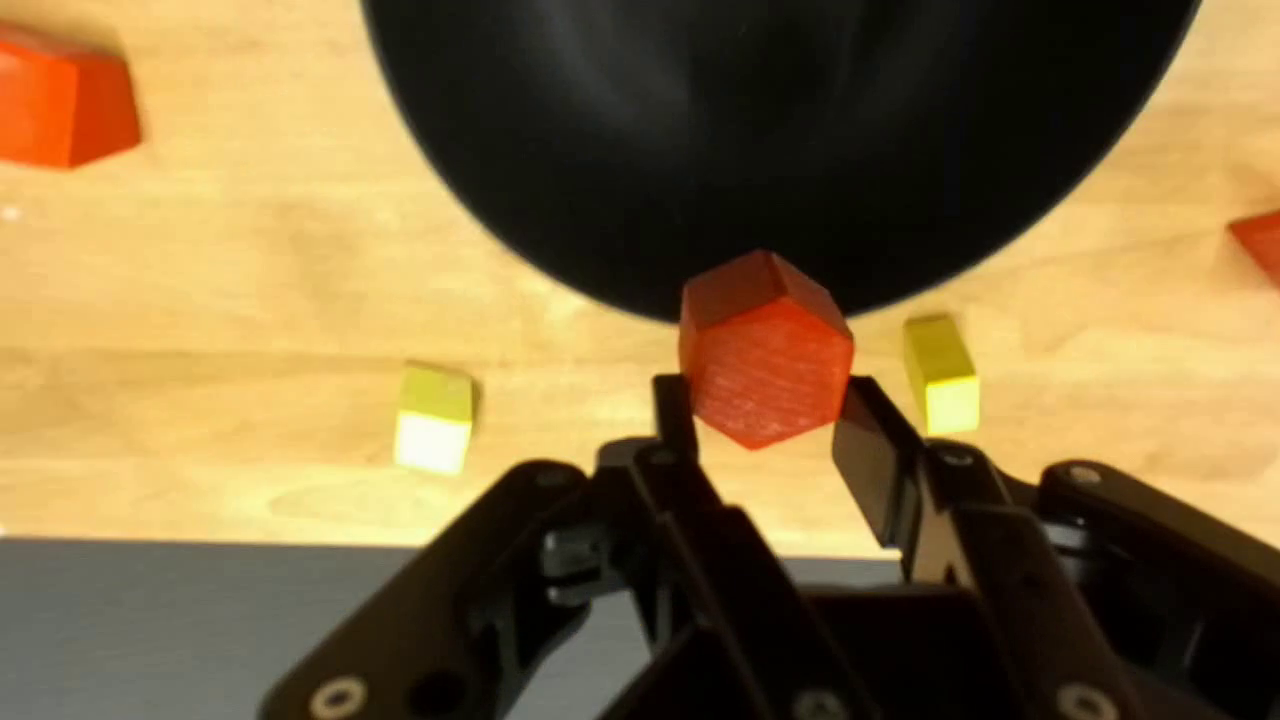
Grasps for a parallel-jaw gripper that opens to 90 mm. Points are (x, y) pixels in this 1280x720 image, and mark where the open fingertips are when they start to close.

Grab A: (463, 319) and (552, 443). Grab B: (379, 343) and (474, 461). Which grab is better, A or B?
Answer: B

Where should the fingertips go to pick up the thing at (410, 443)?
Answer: [[385, 393], [500, 418]]

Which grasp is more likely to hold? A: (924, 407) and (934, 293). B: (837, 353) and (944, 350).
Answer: A

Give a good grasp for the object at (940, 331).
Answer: [[877, 363], [986, 345]]

